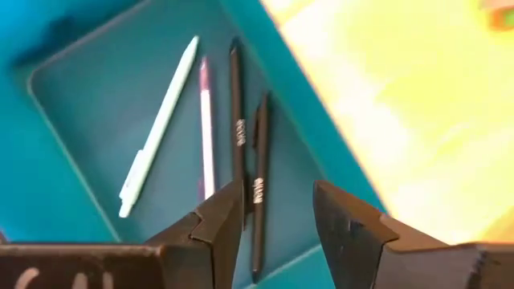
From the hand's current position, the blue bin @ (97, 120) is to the left.
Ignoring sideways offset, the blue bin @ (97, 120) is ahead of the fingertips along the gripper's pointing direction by 10 centimetres.
